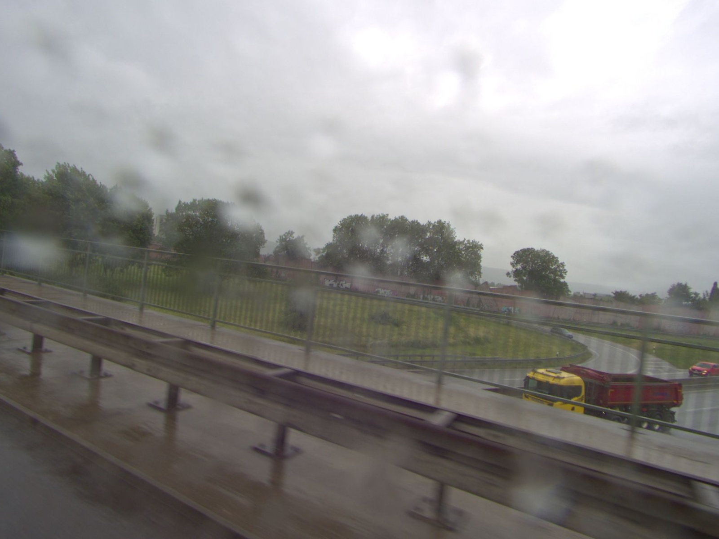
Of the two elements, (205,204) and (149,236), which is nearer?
(149,236)

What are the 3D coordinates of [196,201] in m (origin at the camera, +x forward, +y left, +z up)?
(73.77, 27.33, 11.01)

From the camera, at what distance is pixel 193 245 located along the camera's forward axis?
6793 centimetres

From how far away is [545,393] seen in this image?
24.2m

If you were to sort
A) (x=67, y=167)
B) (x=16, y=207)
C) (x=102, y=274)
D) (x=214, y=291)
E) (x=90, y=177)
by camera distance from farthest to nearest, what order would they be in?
(x=90, y=177) > (x=67, y=167) > (x=16, y=207) > (x=102, y=274) > (x=214, y=291)

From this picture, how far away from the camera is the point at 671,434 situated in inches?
1053

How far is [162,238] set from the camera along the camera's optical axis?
221 ft

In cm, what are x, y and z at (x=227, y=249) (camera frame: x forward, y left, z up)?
(6794, 2047, 297)

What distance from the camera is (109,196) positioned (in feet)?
213

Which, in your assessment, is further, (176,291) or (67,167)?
(67,167)

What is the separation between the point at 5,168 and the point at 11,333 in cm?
3360

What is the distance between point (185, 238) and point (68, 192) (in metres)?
16.4

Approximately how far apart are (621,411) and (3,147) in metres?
46.2

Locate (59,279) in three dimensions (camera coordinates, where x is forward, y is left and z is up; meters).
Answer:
(11.62, 7.99, -0.27)

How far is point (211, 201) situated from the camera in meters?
73.3

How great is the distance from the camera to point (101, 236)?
68.6 metres

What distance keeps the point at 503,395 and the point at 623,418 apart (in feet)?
24.5

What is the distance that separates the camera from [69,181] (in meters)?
59.3

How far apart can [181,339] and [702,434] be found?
32.6 meters

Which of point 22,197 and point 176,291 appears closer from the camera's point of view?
point 176,291

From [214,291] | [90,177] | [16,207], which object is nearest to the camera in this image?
[214,291]

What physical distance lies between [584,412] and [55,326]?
25.1 metres

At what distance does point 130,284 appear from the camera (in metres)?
10.0
